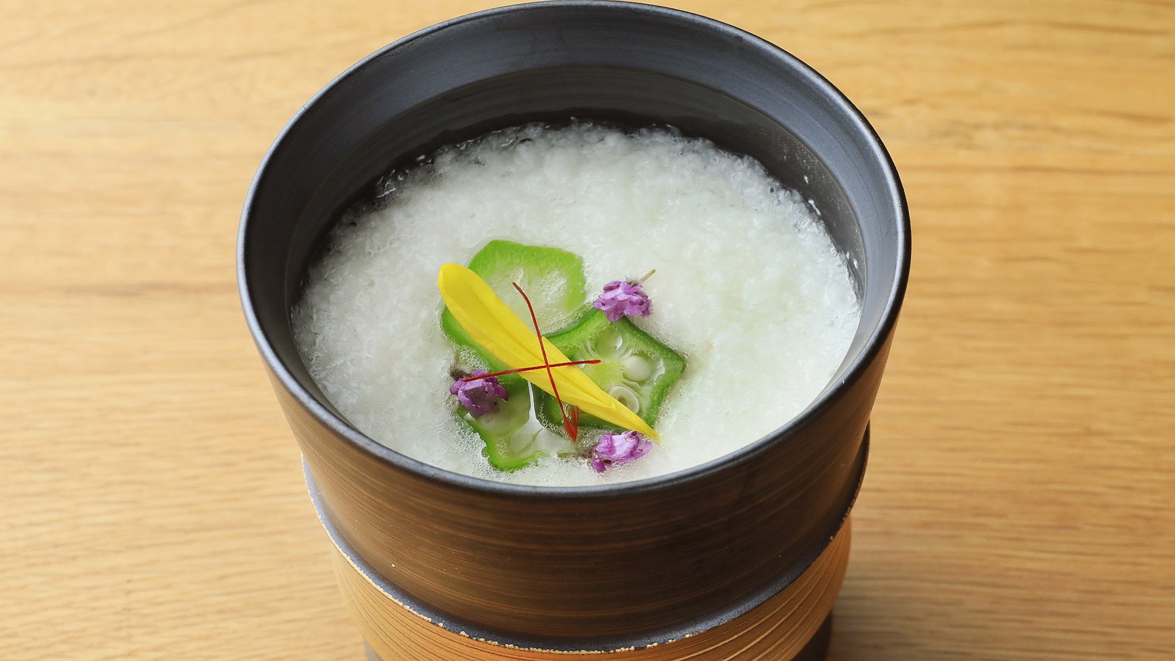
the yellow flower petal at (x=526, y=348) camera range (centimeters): 23.7
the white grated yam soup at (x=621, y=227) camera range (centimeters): 25.9
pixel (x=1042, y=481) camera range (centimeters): 30.2
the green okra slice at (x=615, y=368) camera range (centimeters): 24.2
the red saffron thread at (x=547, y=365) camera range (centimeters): 23.3
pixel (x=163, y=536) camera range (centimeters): 30.1
